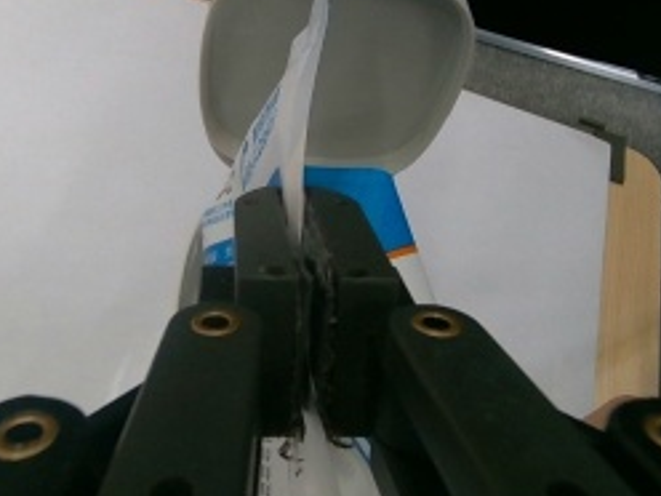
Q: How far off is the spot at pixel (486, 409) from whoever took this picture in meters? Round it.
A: About 0.06 metres
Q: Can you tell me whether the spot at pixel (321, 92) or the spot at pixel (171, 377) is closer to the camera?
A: The spot at pixel (171, 377)
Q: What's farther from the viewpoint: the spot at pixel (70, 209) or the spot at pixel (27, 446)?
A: The spot at pixel (70, 209)
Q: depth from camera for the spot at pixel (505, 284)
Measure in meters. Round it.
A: About 0.33 metres
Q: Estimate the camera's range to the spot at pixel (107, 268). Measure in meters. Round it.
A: About 0.28 metres
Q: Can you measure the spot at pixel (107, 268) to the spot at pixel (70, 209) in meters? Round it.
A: About 0.04 metres
